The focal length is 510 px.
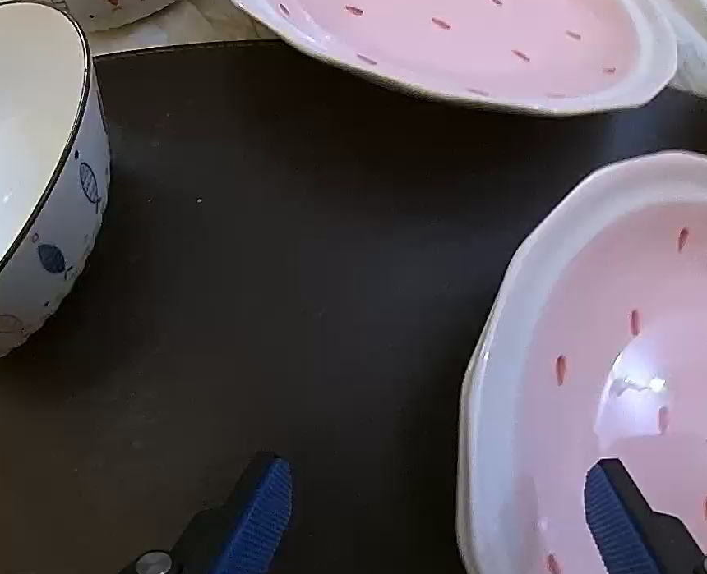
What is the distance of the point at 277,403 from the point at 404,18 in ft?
0.544

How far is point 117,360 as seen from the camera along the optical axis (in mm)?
148

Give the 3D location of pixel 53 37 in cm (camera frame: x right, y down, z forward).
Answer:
(-8.9, -7.2, 11.4)

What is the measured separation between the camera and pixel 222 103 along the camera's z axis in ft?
0.589

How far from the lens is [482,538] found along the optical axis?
0.332ft

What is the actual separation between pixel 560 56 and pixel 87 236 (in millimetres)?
197

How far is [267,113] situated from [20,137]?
0.096 m

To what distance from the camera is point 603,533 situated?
0.087m

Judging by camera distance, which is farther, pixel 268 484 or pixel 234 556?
pixel 268 484

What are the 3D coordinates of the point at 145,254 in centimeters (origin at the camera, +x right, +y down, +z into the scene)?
(-7.0, -1.2, 15.9)

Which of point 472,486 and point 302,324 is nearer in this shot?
point 472,486

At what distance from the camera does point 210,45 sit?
0.619 feet

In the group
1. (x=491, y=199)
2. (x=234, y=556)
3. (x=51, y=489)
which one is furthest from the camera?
(x=491, y=199)

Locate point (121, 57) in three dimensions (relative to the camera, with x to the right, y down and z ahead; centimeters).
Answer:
(-10.2, -9.9, 18.5)

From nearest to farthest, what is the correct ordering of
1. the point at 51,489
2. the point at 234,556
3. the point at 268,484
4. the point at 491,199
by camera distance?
the point at 234,556 → the point at 268,484 → the point at 51,489 → the point at 491,199

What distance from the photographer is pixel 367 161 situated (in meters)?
0.175

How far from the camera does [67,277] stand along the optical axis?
12.5 centimetres

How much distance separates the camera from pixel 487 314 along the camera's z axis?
0.160 metres

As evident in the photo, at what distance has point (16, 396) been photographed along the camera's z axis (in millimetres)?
141

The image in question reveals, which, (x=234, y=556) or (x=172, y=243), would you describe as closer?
(x=234, y=556)

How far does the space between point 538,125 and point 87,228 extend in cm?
16.6

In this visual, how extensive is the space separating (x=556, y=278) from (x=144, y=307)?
0.409 feet

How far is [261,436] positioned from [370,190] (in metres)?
0.088
